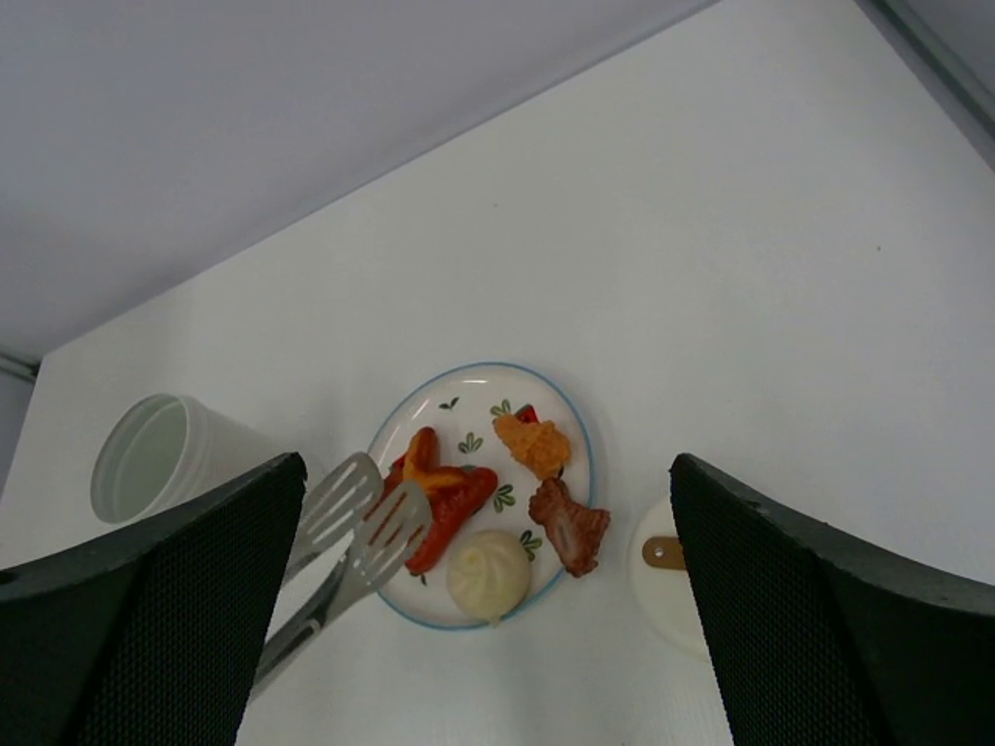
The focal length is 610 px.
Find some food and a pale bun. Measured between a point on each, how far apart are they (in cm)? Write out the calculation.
Food: pixel (537, 443), depth ~ 42.2 cm
Pale bun: pixel (490, 574), depth ~ 39.4 cm
Offset across the image ~ 8.8 cm
Depth offset = 42.2 - 39.4 = 2.8 cm
Total distance = sqrt(offset across the image**2 + depth offset**2) = sqrt(8.8**2 + 2.8**2) = 9.2 cm
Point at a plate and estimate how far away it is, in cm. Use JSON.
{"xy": [478, 397], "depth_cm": 50.4}
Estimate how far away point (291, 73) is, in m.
0.609
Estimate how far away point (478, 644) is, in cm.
42.4
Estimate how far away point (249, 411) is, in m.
0.641
